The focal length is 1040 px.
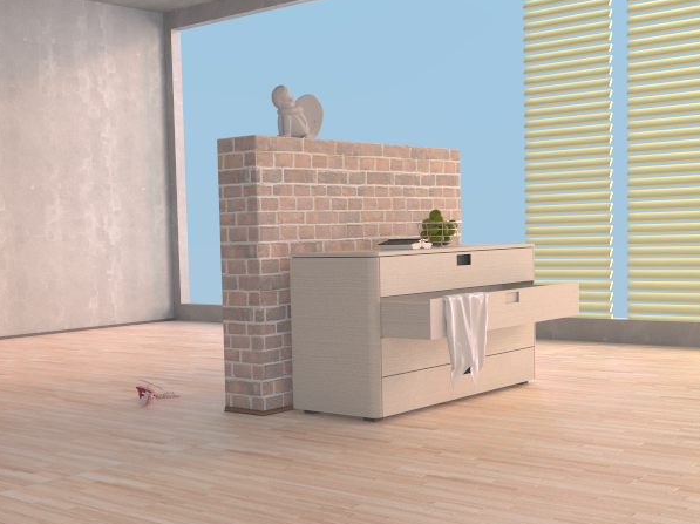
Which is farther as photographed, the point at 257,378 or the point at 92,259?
the point at 92,259

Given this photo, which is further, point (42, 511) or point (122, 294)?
point (122, 294)

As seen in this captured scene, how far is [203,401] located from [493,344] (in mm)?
1220

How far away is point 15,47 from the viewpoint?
7.25 meters

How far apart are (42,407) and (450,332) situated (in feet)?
5.70

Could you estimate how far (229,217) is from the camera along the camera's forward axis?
397 cm

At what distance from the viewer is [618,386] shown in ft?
14.8

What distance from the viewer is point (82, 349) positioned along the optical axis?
6.34m

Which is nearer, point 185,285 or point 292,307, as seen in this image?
point 292,307

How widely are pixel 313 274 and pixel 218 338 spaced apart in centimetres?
314

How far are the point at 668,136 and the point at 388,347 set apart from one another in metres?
2.86

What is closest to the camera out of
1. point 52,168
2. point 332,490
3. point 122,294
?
point 332,490

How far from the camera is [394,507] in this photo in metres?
2.59

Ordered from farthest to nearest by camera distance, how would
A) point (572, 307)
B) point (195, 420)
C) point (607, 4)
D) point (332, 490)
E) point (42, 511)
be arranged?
point (607, 4)
point (572, 307)
point (195, 420)
point (332, 490)
point (42, 511)

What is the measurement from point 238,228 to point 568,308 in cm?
144

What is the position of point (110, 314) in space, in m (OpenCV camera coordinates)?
(-1.85, 0.41, 7.90)

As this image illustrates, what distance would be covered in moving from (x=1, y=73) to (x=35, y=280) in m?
1.48

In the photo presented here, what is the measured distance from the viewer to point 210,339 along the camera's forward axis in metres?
6.82

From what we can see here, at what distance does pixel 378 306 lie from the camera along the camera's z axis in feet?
12.2

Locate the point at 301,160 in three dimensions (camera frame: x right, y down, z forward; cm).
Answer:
(-19, -40, 409)

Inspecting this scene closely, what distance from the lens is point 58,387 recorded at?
4746 mm

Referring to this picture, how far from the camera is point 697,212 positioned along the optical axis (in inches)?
231

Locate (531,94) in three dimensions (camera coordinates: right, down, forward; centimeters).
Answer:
(108, -100, 642)
